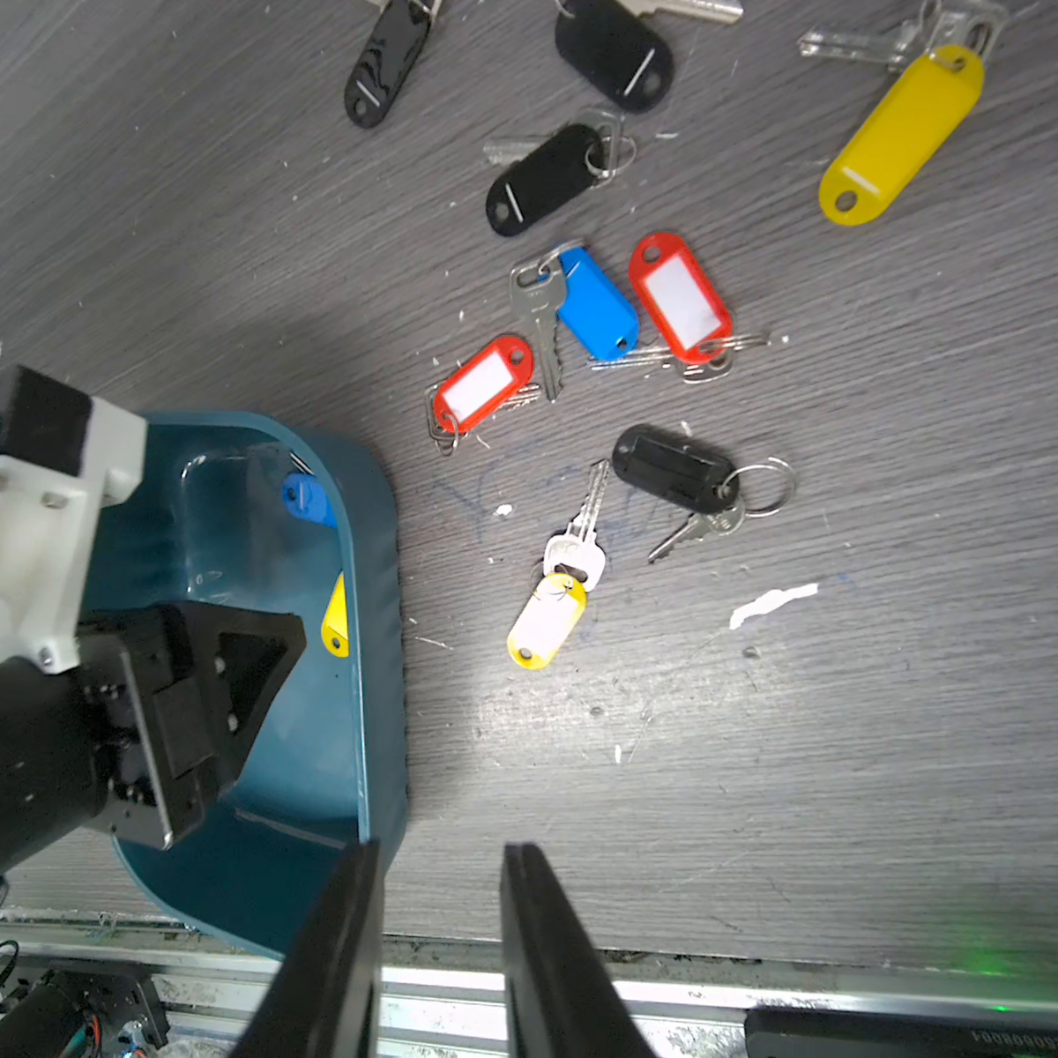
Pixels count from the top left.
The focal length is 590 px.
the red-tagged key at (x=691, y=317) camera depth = 0.22 m
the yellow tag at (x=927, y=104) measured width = 0.02 m
